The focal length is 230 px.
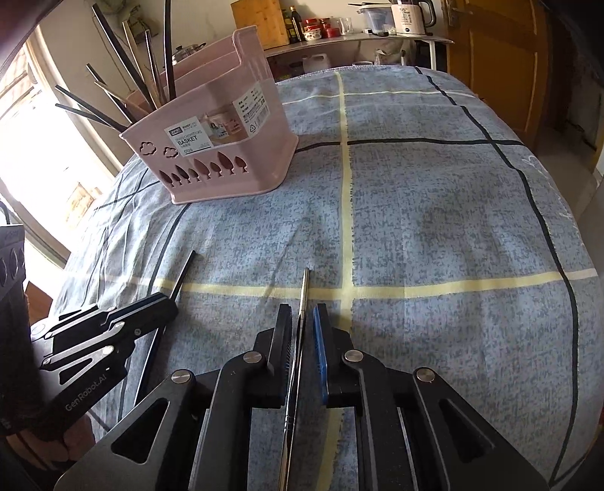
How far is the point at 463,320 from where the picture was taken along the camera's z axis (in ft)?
0.325

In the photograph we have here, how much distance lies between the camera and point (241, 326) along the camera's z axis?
0.444 ft

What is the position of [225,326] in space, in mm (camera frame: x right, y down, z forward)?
(-48, 47, 139)

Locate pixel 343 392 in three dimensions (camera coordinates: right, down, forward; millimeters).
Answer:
(14, 46, 66)

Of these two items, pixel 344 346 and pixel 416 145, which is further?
pixel 416 145

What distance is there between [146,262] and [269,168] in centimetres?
15.5

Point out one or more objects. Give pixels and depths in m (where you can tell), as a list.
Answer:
- thin metal chopstick [304, 291]: 0.137 m
- blue-grey checked cloth [433, 211]: 0.139 m
- kettle [409, 14]

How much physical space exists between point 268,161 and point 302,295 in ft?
0.392

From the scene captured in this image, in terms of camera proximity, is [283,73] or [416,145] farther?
[283,73]

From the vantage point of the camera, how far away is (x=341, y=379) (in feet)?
0.235

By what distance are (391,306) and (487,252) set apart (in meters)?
0.075

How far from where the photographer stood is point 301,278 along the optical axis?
14.2 centimetres

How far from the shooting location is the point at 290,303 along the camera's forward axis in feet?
0.444

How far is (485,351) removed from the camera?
8.6cm

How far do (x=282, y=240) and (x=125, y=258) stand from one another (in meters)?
0.198

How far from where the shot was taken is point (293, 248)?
155 millimetres

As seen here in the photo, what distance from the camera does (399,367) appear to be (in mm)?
99

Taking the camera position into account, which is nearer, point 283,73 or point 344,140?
point 344,140
